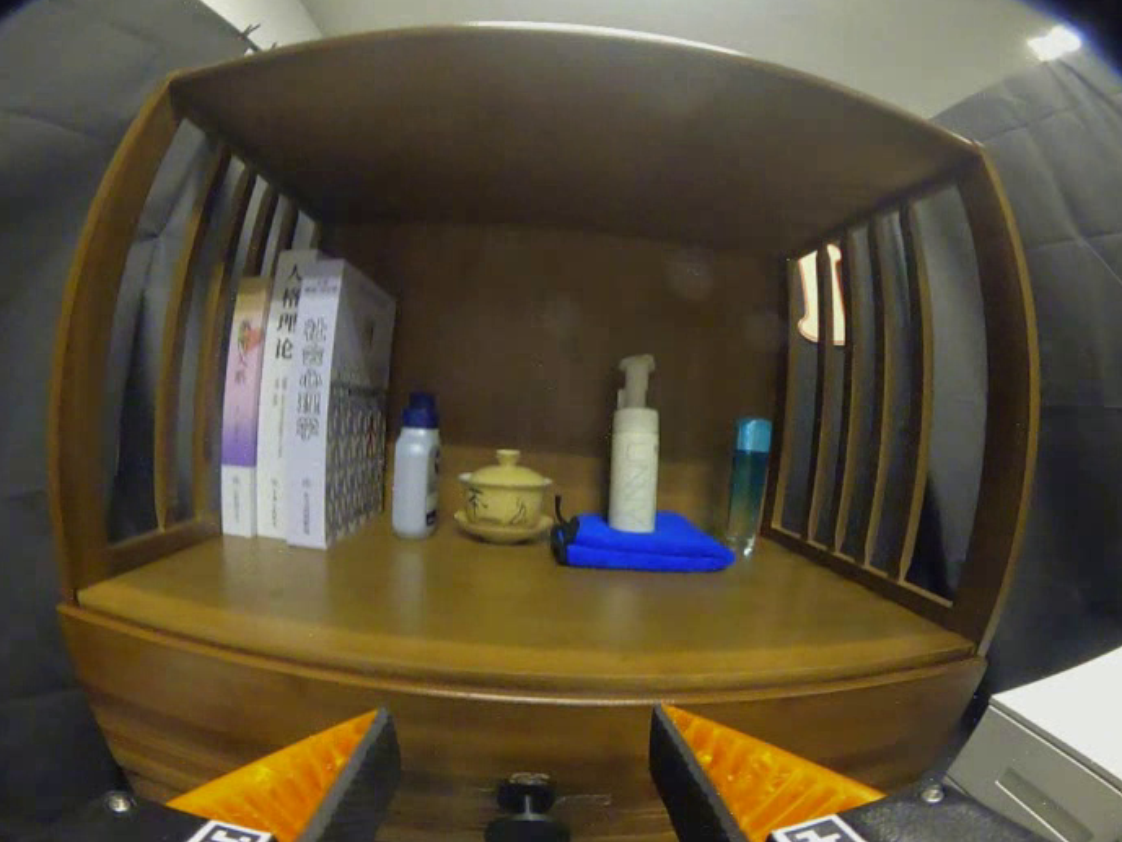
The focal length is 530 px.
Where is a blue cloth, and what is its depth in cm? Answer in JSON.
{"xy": [668, 549], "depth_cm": 40.6}
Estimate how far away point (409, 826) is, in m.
0.220
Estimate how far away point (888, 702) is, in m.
0.218
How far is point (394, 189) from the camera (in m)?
0.421
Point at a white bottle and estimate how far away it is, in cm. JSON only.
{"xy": [414, 489], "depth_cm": 43.4}
